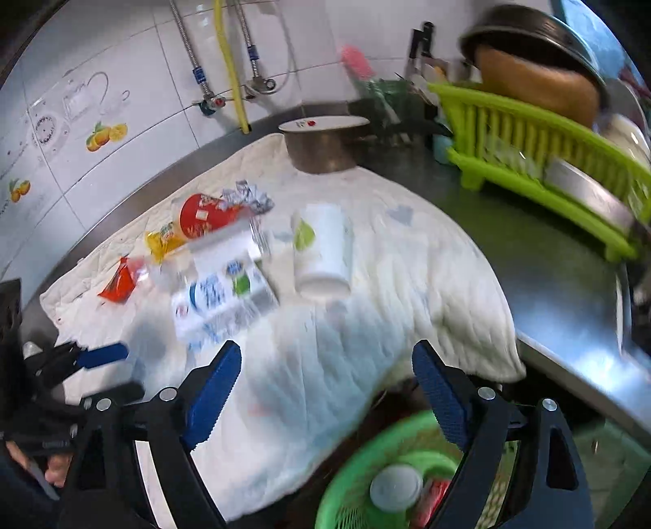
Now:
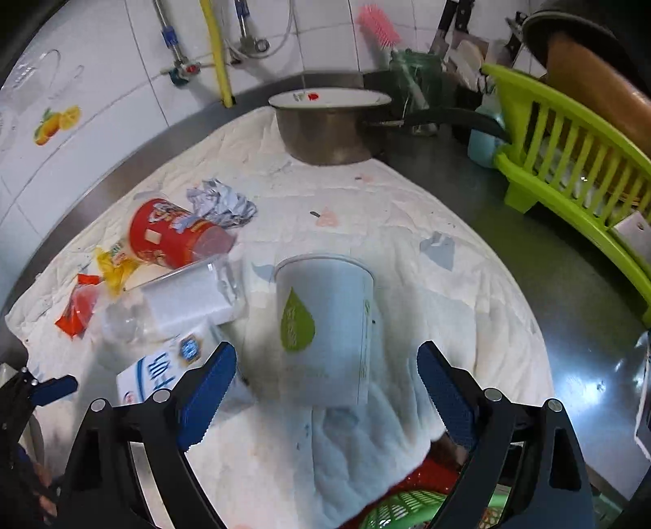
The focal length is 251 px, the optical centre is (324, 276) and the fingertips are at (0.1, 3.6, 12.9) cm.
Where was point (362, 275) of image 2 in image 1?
[342, 213]
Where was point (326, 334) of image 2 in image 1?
[321, 238]
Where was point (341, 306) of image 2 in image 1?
[330, 225]
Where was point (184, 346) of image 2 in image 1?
[229, 267]
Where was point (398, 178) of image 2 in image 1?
[375, 177]
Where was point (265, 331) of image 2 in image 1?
[284, 268]
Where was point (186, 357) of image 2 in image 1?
[231, 273]
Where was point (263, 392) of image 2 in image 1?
[283, 301]
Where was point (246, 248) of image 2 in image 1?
[268, 226]
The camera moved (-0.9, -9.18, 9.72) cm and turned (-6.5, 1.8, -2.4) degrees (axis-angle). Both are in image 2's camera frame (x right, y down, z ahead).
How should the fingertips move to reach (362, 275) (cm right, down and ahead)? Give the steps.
In image 1: (342, 213)
Lens distortion: small
Without the rotation = (342, 213) rotated by (6.5, -1.8, 2.4) degrees = (338, 183)
Parallax in y = 183 - 275 = -92 px
Pixels from centre = 183 - 276 = -93 px
Depth = (focal length * move down - pixels from centre * move ahead) / parallax = (251 * (-9.18) - (-93) * 9.72) / (-92) = (-2304.18 - (-903.96)) / (-92) = -1400.22 / (-92) = 15.2 cm
Right of the camera = (x - centre x) * depth / focal length = (362 - 324) * 15.2 / 251 = 2.3 cm
Down from the camera = (y - centre y) * depth / focal length = (275 - 276) * 15.2 / 251 = -0.1 cm
From the fingertips = (right, down, depth) - fingertips = (2.3, -0.1, 15.2) - (0.1, 3.6, 12.9) = (2.2, -3.7, 2.3) cm
Between the fingers? no
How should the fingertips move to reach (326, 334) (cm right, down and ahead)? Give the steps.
In image 1: (321, 238)
Lens distortion: small
Without the rotation = (321, 238) rotated by (6.5, -1.8, 2.4) degrees = (315, 208)
Parallax in y = 208 - 334 = -126 px
Pixels from centre = 208 - 276 = -68 px
Depth = (focal length * move down - pixels from centre * move ahead) / parallax = (251 * (-9.18) - (-68) * 9.72) / (-126) = (-2304.18 - (-660.96)) / (-126) = -1643.22 / (-126) = 13.0 cm
Right of the camera = (x - centre x) * depth / focal length = (326 - 324) * 13.0 / 251 = 0.1 cm
Down from the camera = (y - centre y) * depth / focal length = (334 - 276) * 13.0 / 251 = 3.0 cm
From the fingertips = (right, down, depth) - fingertips = (0.1, 3.0, 13.0) - (0.1, 3.6, 12.9) = (0.0, -0.6, 0.1) cm
Between the fingers? yes
